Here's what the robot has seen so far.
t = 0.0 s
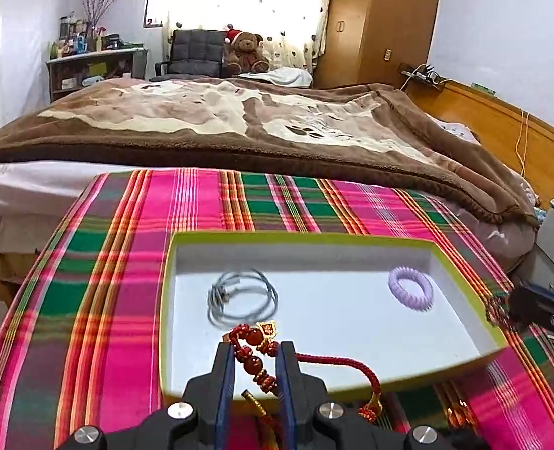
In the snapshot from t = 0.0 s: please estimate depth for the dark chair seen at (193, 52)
Approximately 214 centimetres

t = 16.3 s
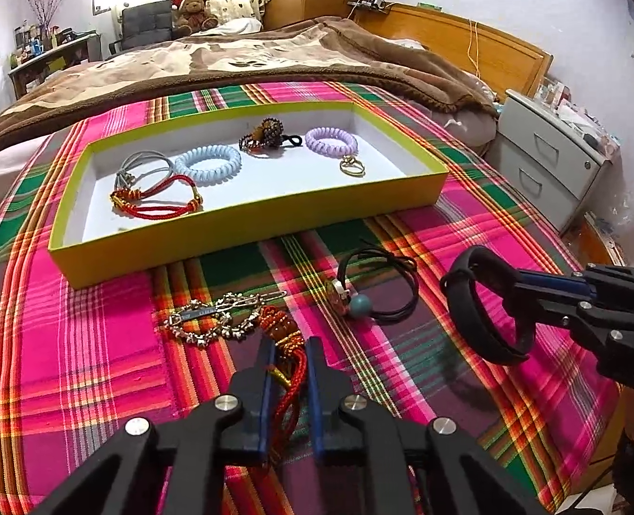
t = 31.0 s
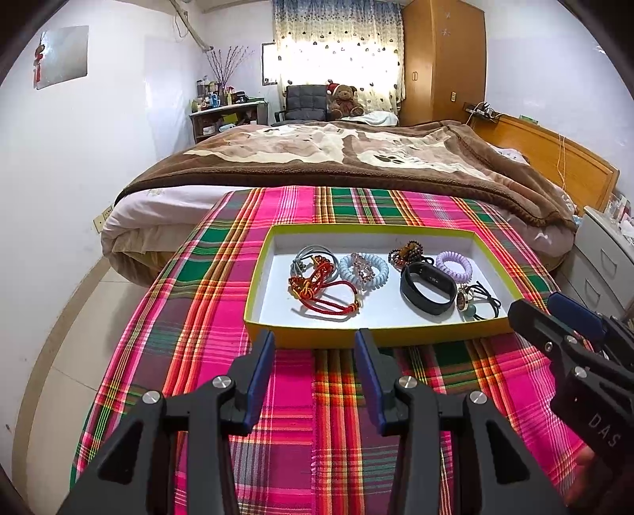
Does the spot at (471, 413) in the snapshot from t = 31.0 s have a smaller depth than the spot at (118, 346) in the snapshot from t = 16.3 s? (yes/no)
Yes

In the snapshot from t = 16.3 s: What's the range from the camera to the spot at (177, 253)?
Approximately 15 centimetres

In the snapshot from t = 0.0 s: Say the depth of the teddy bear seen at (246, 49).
Approximately 223 centimetres

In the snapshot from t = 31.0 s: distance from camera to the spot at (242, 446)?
Approximately 13 centimetres

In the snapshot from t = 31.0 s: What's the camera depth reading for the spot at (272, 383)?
Approximately 17 centimetres

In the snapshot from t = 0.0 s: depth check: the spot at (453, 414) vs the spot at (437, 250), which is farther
The spot at (437, 250)

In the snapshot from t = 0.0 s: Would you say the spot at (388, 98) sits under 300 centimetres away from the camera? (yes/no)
Yes

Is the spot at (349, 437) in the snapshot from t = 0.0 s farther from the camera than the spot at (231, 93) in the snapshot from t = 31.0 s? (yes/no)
No

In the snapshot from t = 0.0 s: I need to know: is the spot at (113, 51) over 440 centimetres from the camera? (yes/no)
No

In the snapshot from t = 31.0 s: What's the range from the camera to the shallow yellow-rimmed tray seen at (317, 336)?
Approximately 18 centimetres

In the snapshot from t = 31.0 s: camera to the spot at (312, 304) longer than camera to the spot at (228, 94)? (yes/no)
No

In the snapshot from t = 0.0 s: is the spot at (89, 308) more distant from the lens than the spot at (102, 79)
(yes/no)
No

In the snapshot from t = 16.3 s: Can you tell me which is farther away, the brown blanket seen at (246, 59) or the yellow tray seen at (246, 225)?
The brown blanket

